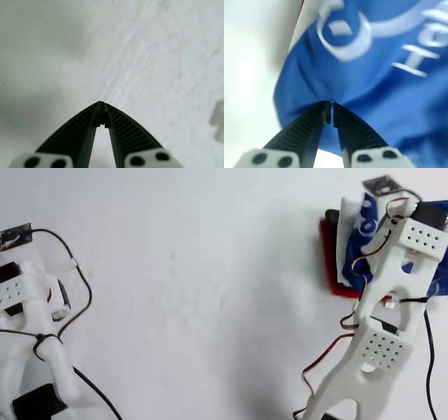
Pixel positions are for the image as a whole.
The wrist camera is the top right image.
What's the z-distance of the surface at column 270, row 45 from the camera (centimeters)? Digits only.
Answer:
16.9
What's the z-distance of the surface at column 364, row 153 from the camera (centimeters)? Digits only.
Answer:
7.6
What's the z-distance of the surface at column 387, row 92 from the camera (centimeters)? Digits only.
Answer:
16.0
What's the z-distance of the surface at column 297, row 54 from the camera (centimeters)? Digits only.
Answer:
13.6
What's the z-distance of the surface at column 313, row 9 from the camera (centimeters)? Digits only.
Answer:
14.4
